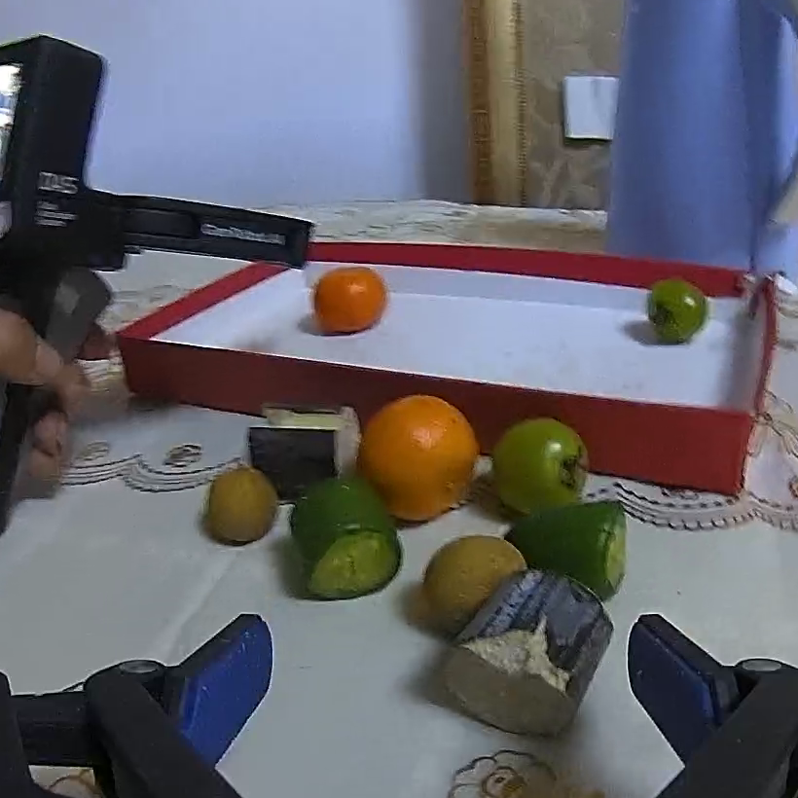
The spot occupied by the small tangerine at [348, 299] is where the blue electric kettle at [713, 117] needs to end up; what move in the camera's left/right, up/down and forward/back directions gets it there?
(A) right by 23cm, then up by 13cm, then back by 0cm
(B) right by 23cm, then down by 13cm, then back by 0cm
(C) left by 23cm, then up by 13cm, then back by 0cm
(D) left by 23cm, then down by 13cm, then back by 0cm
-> D
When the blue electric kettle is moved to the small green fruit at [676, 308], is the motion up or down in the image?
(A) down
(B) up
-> A
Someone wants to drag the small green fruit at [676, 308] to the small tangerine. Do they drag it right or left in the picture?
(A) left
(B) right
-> A
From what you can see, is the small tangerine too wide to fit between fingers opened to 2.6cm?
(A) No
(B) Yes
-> B
